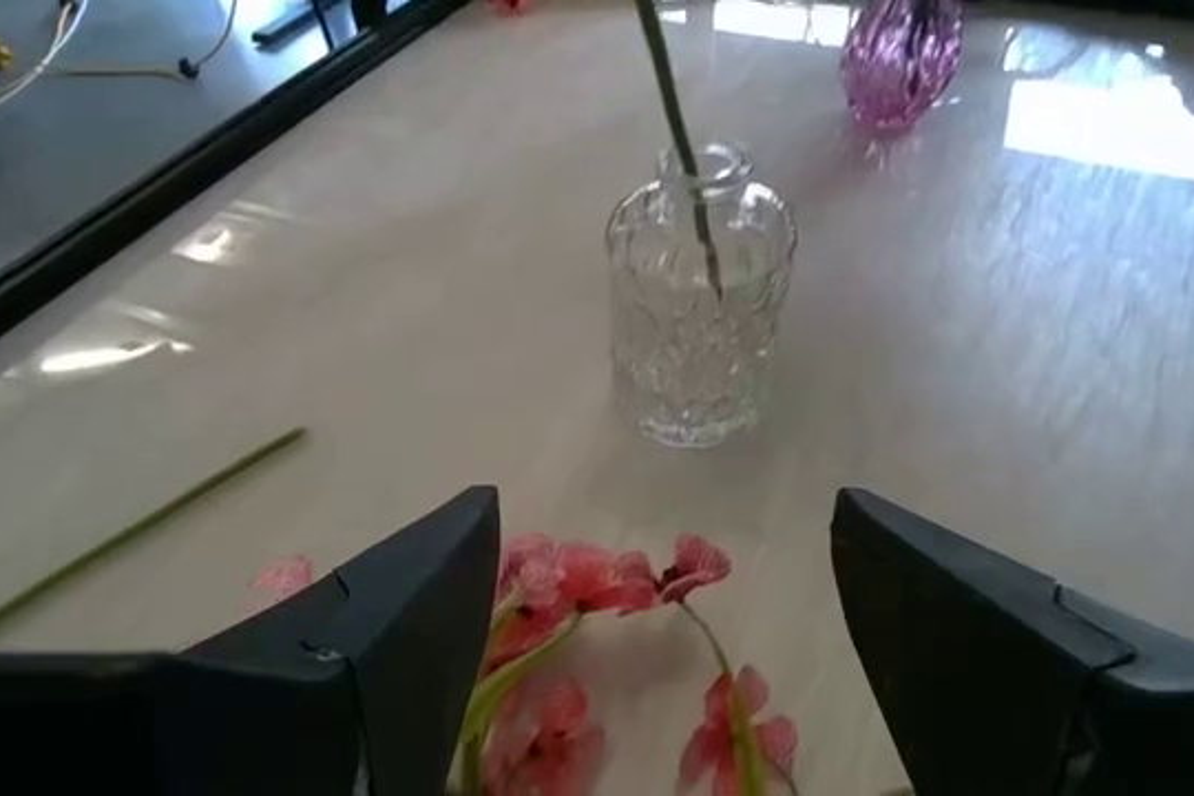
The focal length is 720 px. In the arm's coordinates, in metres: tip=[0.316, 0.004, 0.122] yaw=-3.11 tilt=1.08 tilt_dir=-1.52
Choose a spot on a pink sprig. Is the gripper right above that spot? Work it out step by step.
Pink sprig: at (602, 587)
Going straight down, the gripper lands at: (640, 768)
Error right in the image: about -0.011 m
Error up in the image: about 0.043 m
Image right, in the arm's axes = (cos(yaw), sin(yaw)) = (cos(-3.11), sin(-3.11)) = (-1.000, -0.032)
Image up, in the arm's axes = (-sin(yaw), cos(yaw)) = (0.032, -1.000)
Move = error right * image right + error up * image up = -0.011 * (-1.000, -0.032) + 0.043 * (0.032, -1.000) = (0.012, -0.043) m
Target = tip + move = (0.316, 0.004) + (0.012, -0.043) = (0.328, -0.039) m
Distance to move = sqrt(0.012^2 + (-0.043)^2) = 0.045 m
Lined up (within 0.02 m)? 0.045 >= 0.02, so no
